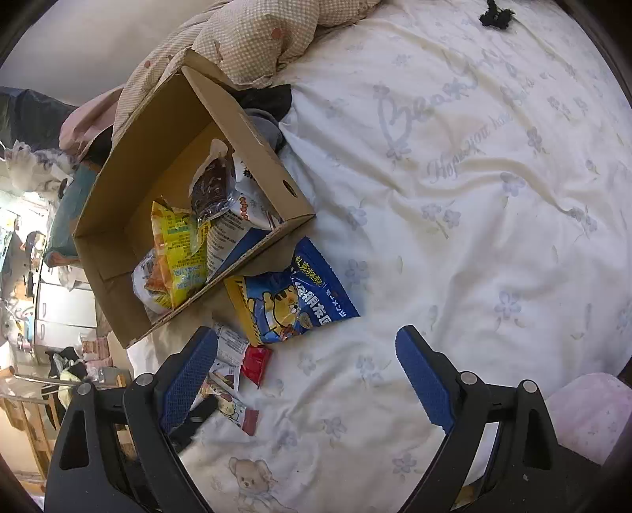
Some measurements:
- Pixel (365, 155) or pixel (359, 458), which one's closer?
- Pixel (359, 458).
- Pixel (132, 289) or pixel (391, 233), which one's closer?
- Pixel (391, 233).
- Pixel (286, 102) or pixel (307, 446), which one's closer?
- Pixel (307, 446).
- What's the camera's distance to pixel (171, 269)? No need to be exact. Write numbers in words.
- Twenty centimetres.
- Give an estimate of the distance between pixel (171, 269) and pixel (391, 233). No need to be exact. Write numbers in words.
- Nineteen centimetres.
